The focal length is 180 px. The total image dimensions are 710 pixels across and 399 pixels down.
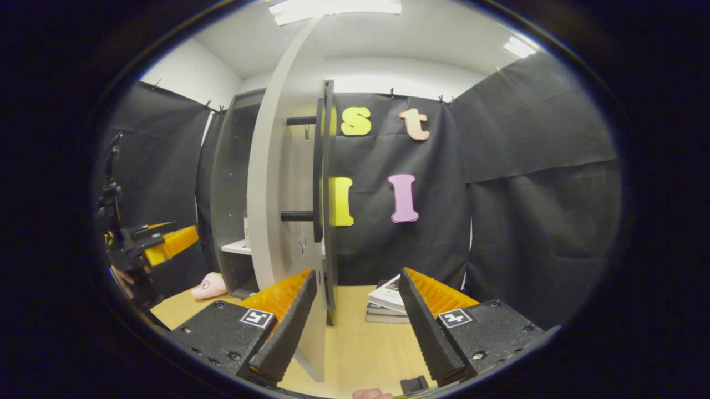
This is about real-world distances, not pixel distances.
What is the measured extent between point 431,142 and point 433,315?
107.6cm

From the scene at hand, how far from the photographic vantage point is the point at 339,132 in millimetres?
990

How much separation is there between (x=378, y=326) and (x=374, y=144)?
1.01m

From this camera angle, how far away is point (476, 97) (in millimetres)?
755

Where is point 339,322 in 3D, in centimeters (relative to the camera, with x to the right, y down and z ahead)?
(-6.0, 49.4, 51.6)

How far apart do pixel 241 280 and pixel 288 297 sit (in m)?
0.64

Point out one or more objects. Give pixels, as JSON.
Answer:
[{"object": "swung-out cabinet door", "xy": [278, 183]}]

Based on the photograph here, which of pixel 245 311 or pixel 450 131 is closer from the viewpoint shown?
pixel 245 311

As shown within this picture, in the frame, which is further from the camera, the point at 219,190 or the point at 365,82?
the point at 365,82

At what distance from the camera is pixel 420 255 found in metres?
0.91

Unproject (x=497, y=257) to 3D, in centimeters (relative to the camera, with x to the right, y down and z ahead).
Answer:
(79.7, 34.3, 72.6)

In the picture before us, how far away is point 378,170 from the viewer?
0.96 m

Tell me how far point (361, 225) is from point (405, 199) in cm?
28.1

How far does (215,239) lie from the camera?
0.44 m

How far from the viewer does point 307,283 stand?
4.85 inches

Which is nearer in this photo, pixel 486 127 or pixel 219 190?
pixel 219 190

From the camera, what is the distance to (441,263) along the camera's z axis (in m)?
0.90

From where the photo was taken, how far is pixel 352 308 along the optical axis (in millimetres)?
607
